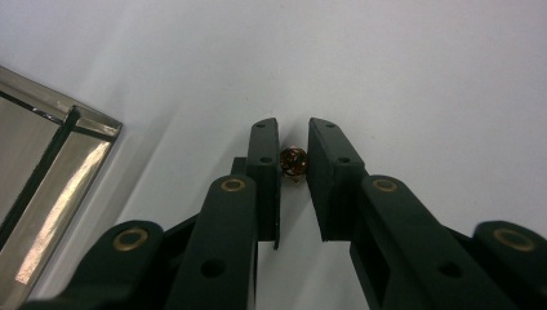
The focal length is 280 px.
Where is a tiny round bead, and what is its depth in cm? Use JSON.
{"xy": [294, 160], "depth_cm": 10.2}
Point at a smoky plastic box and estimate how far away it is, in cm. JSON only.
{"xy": [39, 168], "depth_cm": 7.9}
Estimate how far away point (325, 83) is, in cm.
11.7
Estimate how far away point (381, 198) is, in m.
0.069
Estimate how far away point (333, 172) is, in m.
0.077
